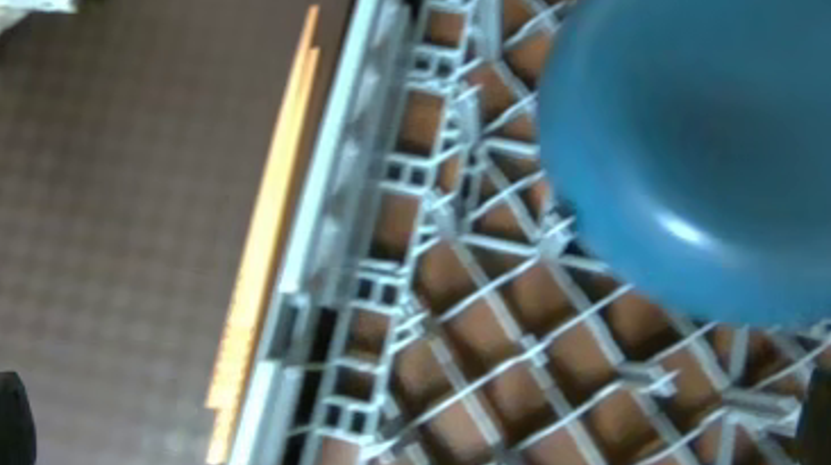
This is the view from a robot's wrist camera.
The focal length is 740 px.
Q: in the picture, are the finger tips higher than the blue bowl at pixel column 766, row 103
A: no
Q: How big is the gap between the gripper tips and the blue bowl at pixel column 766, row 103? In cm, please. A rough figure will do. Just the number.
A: 26
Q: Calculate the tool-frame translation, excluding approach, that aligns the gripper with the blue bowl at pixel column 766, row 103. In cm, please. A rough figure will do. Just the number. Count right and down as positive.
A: [14, 3]
